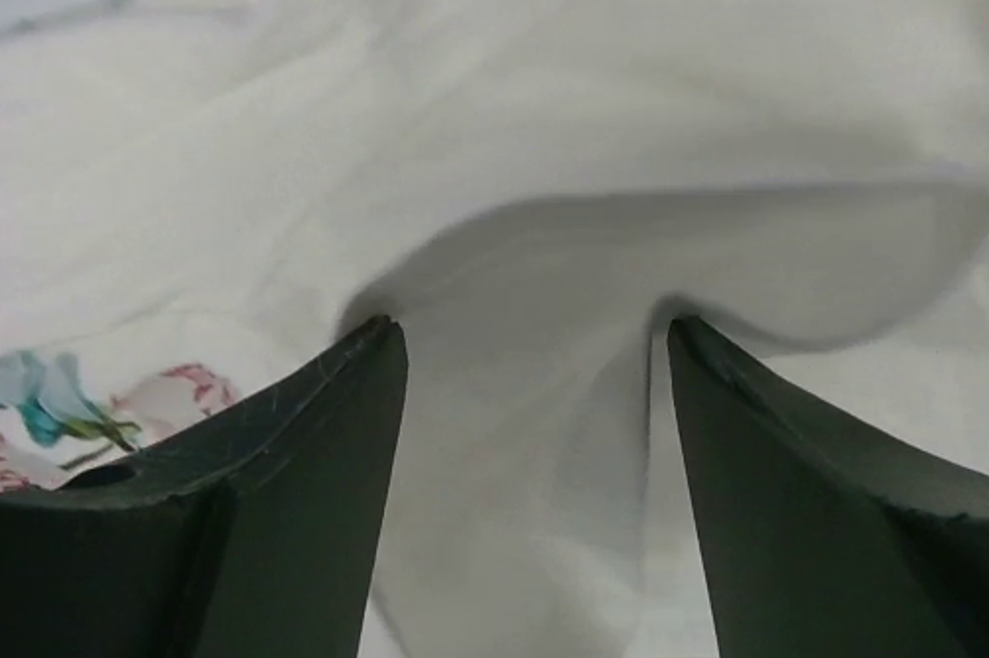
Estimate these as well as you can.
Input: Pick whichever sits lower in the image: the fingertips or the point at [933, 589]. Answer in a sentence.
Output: In the image, the point at [933, 589] appears lower than the fingertips.
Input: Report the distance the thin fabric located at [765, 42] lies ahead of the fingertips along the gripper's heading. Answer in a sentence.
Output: Moving straight along its axis, the tool tip reaches the level of the thin fabric after 5.4 centimetres.
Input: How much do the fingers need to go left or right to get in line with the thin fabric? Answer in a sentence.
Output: With respect to the gripper tips, the lateral displacement of the thin fabric is 4.8 centimetres right.
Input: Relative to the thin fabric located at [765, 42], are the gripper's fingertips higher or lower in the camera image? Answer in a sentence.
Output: The gripper's fingertips are lower in the camera image.
